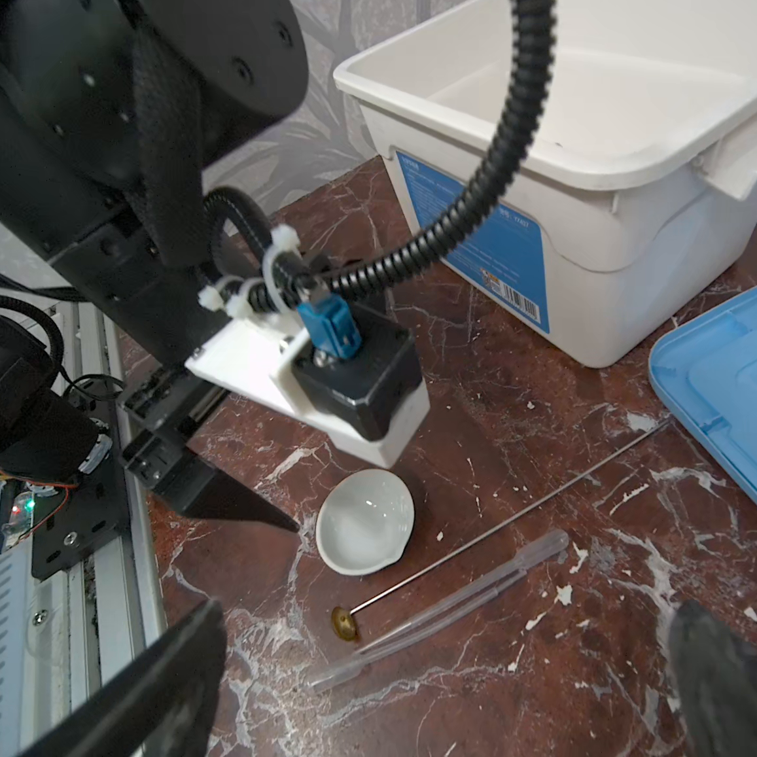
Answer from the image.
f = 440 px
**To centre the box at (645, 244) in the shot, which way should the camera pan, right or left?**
right

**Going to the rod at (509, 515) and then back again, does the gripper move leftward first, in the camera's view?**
no

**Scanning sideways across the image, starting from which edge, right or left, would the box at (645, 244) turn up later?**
left

